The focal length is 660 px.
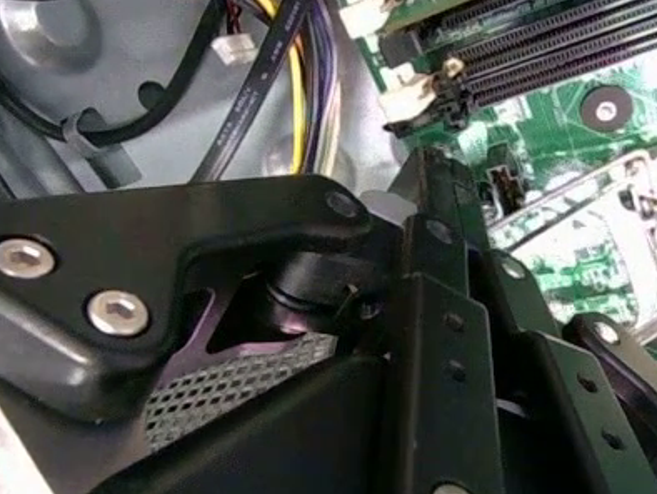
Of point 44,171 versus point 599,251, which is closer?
point 599,251

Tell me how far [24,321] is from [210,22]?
0.119 meters

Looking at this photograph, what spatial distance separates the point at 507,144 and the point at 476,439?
0.104 metres

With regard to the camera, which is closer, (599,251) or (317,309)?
(317,309)

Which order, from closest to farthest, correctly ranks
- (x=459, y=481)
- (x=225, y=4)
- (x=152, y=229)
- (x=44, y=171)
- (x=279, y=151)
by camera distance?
(x=459, y=481) < (x=152, y=229) < (x=225, y=4) < (x=279, y=151) < (x=44, y=171)

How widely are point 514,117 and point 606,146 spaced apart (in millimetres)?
23

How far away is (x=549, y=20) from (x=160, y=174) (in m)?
0.123

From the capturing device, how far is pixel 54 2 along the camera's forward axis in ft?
0.596

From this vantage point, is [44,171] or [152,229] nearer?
[152,229]

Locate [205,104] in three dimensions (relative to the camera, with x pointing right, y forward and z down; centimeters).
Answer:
(-3.4, 18.7, -4.0)

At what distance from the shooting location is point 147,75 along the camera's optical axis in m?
0.186

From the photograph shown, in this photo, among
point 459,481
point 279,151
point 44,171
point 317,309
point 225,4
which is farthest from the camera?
point 44,171

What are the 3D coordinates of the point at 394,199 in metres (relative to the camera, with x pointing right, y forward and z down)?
(0.013, 0.132, -0.010)

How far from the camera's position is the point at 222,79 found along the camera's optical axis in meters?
0.181

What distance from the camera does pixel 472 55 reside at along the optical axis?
146 mm

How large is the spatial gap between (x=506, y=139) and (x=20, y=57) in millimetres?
138

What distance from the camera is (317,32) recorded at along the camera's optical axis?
5.82 inches

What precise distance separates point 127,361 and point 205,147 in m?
0.134

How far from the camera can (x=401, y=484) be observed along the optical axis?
0.064 metres

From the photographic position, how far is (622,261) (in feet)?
0.568

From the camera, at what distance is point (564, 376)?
93mm

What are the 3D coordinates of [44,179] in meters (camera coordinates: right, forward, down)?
(-0.087, 0.209, -0.021)

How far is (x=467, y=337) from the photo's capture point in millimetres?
90
